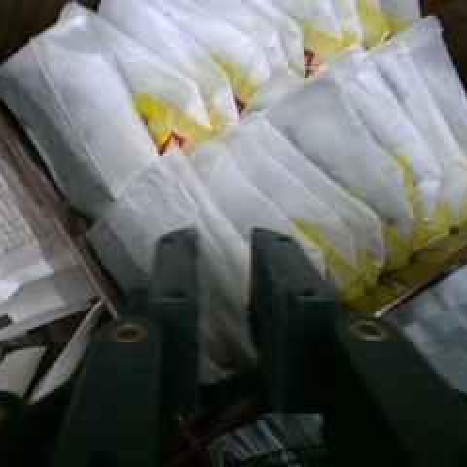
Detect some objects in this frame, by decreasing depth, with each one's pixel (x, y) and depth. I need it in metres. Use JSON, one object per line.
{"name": "white tea bag packet", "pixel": [244, 61], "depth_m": 0.130}
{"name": "white tea bag packet", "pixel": [144, 24], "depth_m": 0.129}
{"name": "white tea bag packet", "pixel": [170, 104], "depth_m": 0.128}
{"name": "white tea bag packet", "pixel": [364, 224], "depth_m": 0.117}
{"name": "white tea bag packet", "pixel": [308, 213], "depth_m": 0.116}
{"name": "white tea bag packet", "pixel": [316, 117], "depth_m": 0.115}
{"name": "white tea bag packet", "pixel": [156, 205], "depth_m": 0.115}
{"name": "white tea bag packet", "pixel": [234, 248], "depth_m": 0.114}

